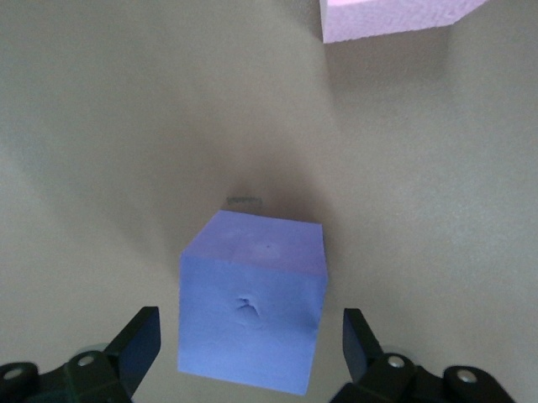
The gripper must shift which way to line up with the pink block at (348,20), left or right?
(A) left
(B) right
Answer: B
The pink block at (348,20): how far above or below the gripper axis, as the wrist camera sees it?
(A) 0.135 m down
(B) 0.135 m up
Answer: B
Before approaching the purple block at (253,279), how far must I move horizontally and vertically to be lined up?
(A) 0.003 m to the right, 0.037 m up
(B) 0.003 m to the right, 0.037 m down
Answer: A
How far into the scene is the purple block at (253,279), counting from the camera?
(A) 0.125 m
(B) 0.049 m
(C) 0.078 m
Answer: A
Tell me how far into the scene the pink block at (348,20) sits, measured from the camera.
(A) 0.121 m
(B) 0.035 m
(C) 0.065 m
Answer: A
